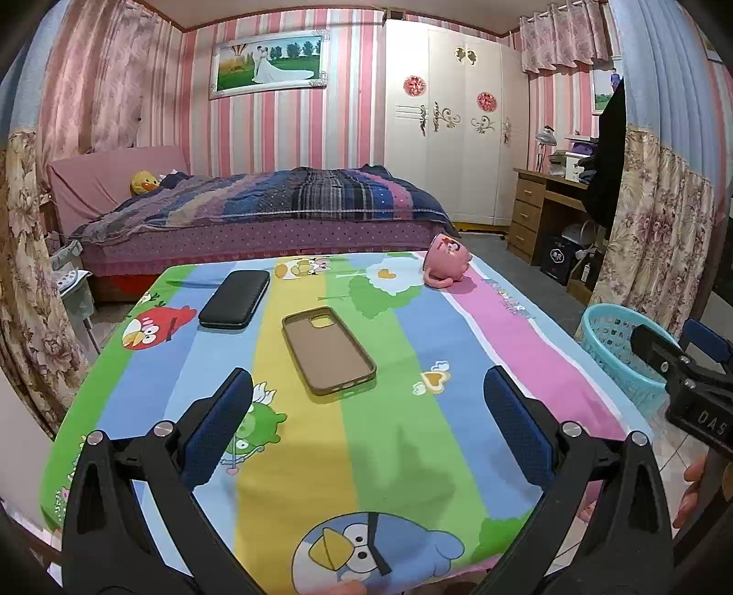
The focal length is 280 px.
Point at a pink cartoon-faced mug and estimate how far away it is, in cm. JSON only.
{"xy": [447, 263], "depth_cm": 47.9}
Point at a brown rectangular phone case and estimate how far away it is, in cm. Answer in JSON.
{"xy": [328, 350], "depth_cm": 32.9}
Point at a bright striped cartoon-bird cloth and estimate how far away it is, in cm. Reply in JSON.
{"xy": [321, 458], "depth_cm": 20.7}
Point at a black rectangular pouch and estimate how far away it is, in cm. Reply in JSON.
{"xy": [235, 299], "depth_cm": 40.3}
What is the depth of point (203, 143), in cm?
250.8
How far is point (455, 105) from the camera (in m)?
2.163
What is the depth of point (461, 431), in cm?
23.0
